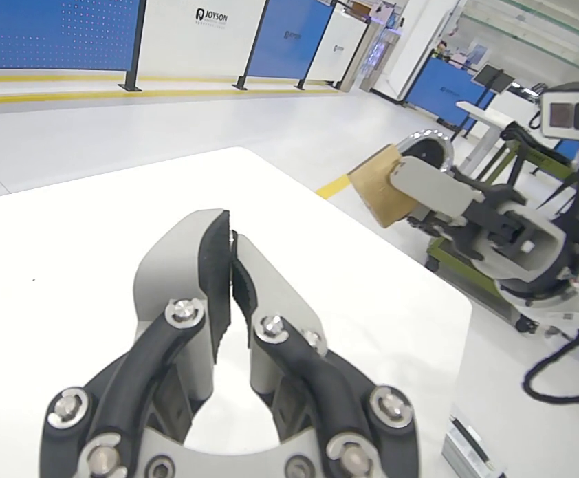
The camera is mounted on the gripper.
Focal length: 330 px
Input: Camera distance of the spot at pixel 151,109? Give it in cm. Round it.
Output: Roughly 215 cm.
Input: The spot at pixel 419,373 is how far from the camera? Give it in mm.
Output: Roughly 466 mm.
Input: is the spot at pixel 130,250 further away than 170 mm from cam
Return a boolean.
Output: True
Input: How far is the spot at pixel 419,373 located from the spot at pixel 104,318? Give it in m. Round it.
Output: Roughly 0.41 m.
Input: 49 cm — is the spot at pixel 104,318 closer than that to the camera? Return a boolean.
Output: True
